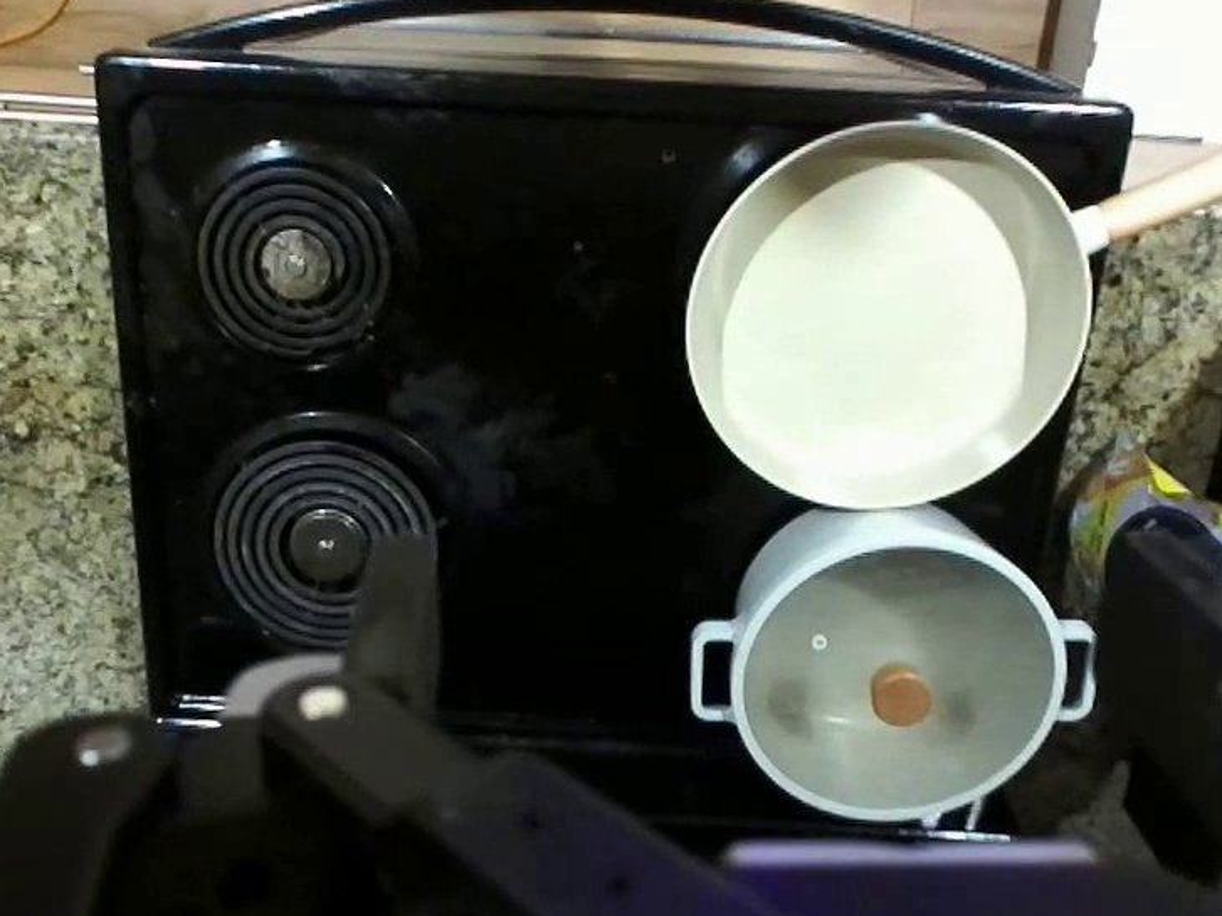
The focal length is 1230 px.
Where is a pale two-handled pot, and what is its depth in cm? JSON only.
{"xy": [898, 636], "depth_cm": 95.4}
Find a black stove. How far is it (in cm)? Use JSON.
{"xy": [421, 199], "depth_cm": 92.0}
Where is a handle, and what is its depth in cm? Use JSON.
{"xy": [868, 34], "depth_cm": 95.0}
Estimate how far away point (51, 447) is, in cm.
105.0
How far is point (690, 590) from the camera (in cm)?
102.3
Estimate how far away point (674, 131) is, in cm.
89.6
